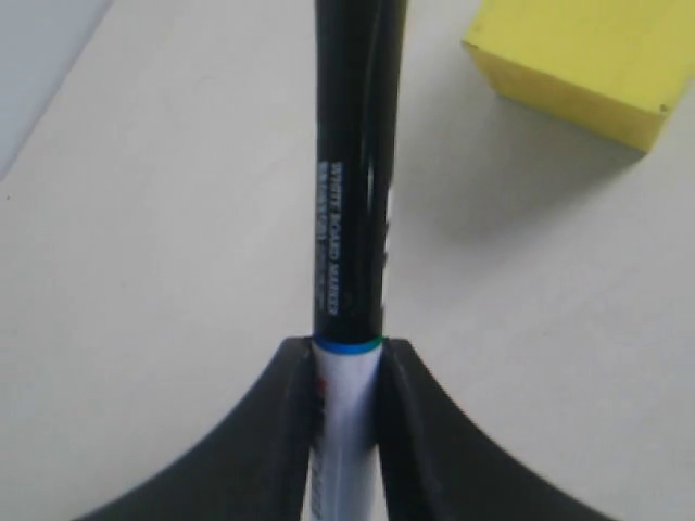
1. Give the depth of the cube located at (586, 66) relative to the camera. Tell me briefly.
Somewhere near 147 mm.
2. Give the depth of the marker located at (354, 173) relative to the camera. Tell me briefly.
Somewhere near 88 mm.
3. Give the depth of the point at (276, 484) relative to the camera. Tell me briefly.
Somewhere near 66 mm.
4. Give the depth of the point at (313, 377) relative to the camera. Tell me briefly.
Somewhere near 101 mm.
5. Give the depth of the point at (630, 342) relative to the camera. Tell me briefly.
Somewhere near 189 mm.
